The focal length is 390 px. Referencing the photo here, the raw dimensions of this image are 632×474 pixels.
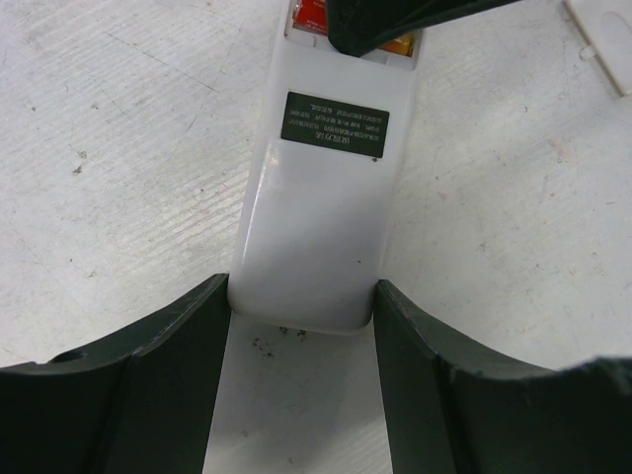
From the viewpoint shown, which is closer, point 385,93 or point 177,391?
point 177,391

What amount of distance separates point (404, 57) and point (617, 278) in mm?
129

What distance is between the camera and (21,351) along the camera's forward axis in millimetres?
148

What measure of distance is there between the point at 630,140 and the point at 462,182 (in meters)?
0.08

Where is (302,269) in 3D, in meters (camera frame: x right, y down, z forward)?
(-0.004, 0.010, 0.136)

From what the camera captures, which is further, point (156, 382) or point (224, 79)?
point (224, 79)

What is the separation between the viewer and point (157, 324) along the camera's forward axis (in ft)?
0.31

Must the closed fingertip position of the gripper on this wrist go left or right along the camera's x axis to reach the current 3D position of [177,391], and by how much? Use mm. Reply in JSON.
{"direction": "left", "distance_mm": 28}

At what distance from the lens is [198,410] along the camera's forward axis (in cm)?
10.9

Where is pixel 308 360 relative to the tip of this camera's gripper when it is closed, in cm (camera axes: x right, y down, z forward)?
(0.3, 3.1, 0.6)

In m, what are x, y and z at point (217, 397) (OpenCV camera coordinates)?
(-0.038, 0.062, 0.153)

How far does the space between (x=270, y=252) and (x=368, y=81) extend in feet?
0.23

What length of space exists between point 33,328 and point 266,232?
0.328ft

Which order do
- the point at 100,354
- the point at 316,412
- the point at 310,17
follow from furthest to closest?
the point at 316,412
the point at 310,17
the point at 100,354

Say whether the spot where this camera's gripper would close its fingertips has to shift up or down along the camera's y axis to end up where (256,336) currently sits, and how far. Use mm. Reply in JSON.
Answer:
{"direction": "down", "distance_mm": 20}

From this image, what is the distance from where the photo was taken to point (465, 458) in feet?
0.20

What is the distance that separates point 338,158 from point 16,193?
0.406ft

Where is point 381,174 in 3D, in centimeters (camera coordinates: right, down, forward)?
(2.4, -2.4, 13.8)

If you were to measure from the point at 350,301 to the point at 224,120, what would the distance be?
8.5cm

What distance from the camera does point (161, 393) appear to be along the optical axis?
83 millimetres

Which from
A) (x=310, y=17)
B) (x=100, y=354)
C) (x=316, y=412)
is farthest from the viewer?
(x=316, y=412)

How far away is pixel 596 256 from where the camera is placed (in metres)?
0.16

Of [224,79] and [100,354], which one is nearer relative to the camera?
[100,354]

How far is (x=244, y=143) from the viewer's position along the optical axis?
15.2 cm

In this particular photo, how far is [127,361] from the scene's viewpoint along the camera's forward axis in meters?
0.07

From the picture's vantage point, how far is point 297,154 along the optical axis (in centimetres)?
13.5

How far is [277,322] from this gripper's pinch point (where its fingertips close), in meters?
0.02
